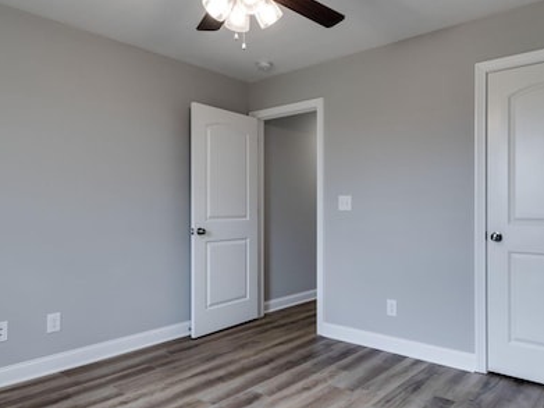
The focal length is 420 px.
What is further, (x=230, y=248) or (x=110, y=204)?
(x=230, y=248)

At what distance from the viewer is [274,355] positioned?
123 inches

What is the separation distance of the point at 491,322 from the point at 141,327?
101 inches

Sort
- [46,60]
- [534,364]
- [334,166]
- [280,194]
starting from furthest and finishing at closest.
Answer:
[280,194]
[334,166]
[46,60]
[534,364]

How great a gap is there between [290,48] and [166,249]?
1.91 meters

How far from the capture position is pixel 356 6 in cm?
258

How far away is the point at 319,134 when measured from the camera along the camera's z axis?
3.59 meters

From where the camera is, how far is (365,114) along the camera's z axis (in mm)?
3293

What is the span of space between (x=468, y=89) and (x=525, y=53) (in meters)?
0.39

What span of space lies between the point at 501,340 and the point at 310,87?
8.11 ft

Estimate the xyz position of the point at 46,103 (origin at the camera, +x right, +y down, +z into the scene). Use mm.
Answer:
(-1477, -664, 2934)

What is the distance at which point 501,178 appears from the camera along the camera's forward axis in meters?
2.57

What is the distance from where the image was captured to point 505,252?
101 inches

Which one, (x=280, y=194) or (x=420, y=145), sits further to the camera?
(x=280, y=194)

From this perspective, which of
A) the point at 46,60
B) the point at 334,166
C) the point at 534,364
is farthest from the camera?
the point at 334,166

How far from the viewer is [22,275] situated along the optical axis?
2.82m

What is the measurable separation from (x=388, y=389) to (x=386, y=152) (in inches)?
65.6

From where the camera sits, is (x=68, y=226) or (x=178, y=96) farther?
(x=178, y=96)

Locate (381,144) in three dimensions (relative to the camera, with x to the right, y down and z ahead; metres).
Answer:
(0.86, -0.46, 3.18)

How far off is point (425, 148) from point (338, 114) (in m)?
0.83

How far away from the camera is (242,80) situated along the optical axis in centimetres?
417

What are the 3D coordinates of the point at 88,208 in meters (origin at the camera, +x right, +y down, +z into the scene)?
(-1.29, 0.03, 3.12)

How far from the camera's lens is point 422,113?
2.95 m
